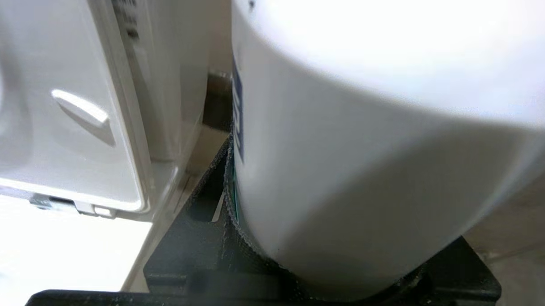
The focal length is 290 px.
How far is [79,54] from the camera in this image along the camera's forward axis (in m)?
0.216

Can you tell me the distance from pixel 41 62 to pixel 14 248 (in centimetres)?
25.6

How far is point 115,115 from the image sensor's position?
0.252 m

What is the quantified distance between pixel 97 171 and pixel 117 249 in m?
0.116

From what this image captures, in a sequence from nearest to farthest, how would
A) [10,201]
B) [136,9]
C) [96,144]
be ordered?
[136,9] < [96,144] < [10,201]

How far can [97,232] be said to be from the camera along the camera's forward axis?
371 millimetres

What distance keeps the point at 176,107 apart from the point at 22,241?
0.813 feet

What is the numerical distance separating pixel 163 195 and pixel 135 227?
5.7 cm

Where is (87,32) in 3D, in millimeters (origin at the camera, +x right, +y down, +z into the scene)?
(-129, -85, 202)

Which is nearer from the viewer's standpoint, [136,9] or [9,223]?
[136,9]

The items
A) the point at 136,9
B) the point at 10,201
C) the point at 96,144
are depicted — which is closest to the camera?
the point at 136,9

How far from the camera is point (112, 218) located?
0.378m

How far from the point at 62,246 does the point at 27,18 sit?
0.274 meters

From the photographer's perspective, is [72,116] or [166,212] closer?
[72,116]

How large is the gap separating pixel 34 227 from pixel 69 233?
1.62 inches

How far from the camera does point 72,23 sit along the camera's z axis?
0.654 feet

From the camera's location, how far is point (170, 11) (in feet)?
0.789

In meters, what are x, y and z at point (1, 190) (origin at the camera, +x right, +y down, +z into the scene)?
(-0.335, 0.047, 0.359)

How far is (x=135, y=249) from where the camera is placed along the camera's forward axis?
0.371m

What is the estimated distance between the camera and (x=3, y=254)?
1.117ft

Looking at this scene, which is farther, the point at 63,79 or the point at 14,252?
the point at 14,252

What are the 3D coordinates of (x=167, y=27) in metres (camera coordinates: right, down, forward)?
(-0.090, -0.107, 0.246)

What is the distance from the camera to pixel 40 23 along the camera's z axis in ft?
0.661
